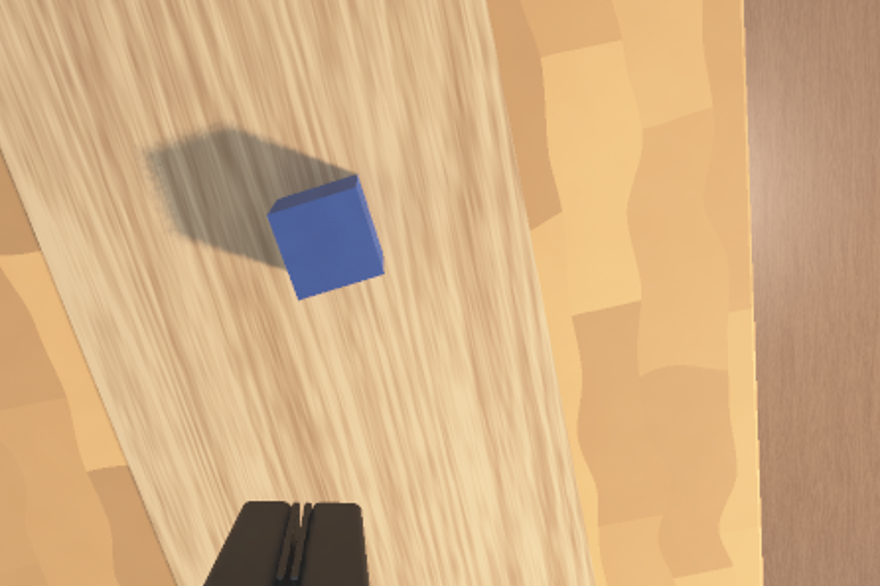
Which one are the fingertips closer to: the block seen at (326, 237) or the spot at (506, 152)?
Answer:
The block seen at (326, 237)
